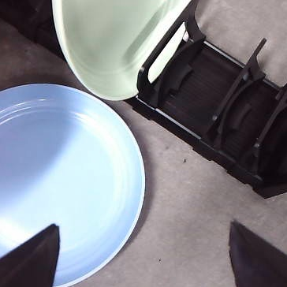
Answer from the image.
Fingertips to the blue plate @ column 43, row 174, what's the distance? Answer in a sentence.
From the fingertips, the distance to the blue plate @ column 43, row 174 comes to 26.2 centimetres.
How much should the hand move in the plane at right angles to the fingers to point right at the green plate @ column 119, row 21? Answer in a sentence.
Centering the claw on the green plate @ column 119, row 21 means moving it 2.5 centimetres to the left and 6.3 centimetres up.
